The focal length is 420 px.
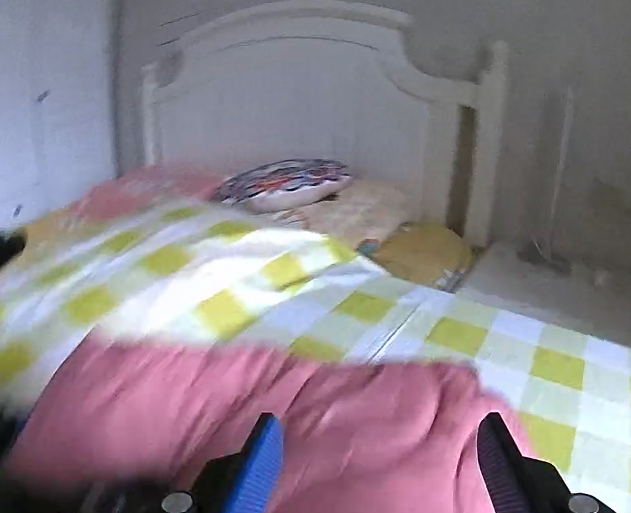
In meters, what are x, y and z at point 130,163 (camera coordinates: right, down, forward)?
(-0.953, -0.498, 1.974)

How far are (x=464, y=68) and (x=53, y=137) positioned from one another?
1761 millimetres

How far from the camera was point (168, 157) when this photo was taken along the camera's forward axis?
1904 mm

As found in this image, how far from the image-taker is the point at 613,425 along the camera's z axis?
295 millimetres

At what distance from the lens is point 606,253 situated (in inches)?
39.82

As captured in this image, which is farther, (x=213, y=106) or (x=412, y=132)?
(x=213, y=106)

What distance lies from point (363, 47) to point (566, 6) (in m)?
0.646

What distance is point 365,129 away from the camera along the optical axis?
133.0 cm

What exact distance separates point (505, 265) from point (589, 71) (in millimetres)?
616

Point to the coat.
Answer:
(348,483)

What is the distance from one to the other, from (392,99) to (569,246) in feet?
2.312

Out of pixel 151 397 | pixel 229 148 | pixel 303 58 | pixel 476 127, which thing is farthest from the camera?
pixel 229 148

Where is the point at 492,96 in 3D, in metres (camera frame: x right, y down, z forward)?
(0.481, -0.476, 1.066)

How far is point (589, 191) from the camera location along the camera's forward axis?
3.269ft

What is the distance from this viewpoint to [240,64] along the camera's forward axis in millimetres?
1522

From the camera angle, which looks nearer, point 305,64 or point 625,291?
point 625,291

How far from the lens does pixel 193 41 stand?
1621 mm

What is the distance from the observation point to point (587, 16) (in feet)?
2.756
